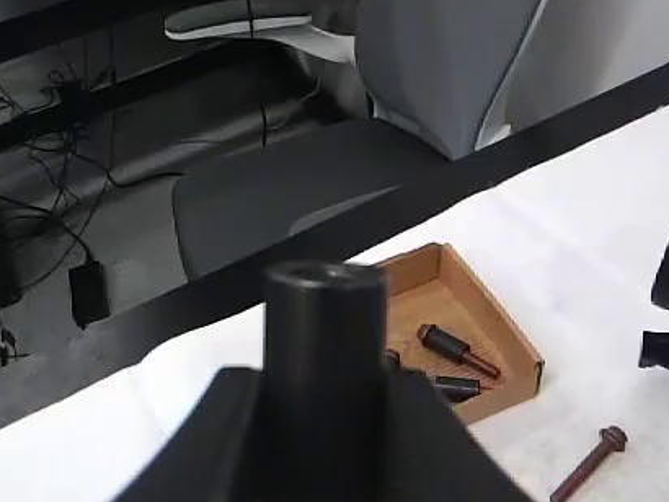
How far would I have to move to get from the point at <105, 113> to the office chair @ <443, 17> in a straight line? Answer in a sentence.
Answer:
A string stretched from the point at <105, 113> to the office chair @ <443, 17> would measure 1.36 metres.
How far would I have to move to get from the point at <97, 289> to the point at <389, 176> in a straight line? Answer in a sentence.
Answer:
The distance from the point at <97, 289> to the point at <389, 176> is 0.78 metres.
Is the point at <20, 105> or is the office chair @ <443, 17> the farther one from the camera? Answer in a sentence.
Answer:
Of the point at <20, 105> and the office chair @ <443, 17>, the more distant from the viewpoint is the point at <20, 105>.
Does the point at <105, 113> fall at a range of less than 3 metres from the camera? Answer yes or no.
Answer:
Yes
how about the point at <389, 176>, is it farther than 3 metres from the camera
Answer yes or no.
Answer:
No
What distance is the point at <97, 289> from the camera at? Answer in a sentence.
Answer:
The z-distance from the camera to the point at <97, 289> is 1.75 metres.
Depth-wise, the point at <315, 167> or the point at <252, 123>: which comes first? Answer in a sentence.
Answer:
Between the point at <315, 167> and the point at <252, 123>, the one more in the foreground is the point at <315, 167>.
